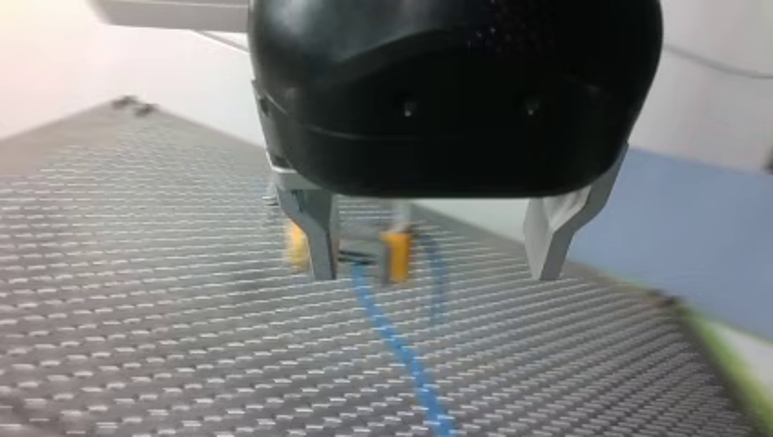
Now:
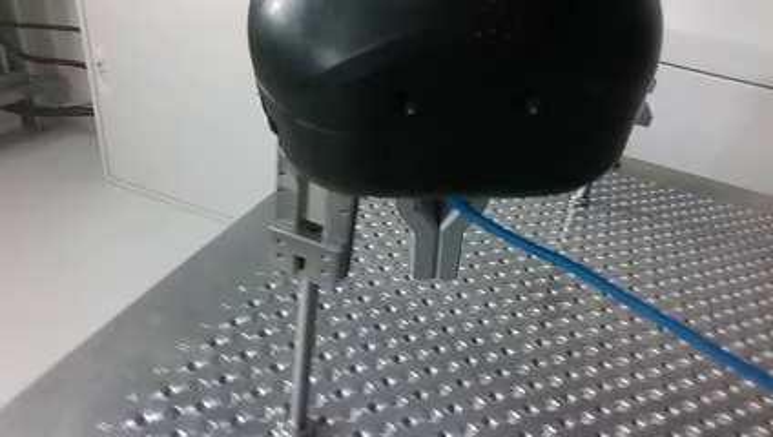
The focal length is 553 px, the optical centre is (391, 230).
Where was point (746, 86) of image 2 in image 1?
hidden
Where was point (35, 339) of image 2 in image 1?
out of view
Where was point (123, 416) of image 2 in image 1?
out of view
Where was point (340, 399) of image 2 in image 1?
out of view
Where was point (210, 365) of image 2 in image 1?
out of view
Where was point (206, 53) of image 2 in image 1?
out of view
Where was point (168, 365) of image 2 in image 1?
out of view
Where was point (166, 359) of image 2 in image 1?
out of view
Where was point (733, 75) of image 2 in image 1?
hidden
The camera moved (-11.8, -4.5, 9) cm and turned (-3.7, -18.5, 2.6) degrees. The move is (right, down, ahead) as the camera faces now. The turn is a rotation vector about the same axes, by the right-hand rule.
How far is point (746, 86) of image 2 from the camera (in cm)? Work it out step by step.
Same point in image 1: hidden, so can't triangulate
Depth ≈ 98.0 cm
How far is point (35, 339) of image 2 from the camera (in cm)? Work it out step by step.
Same point in image 1: out of view, so can't triangulate
Depth ≈ 121.0 cm
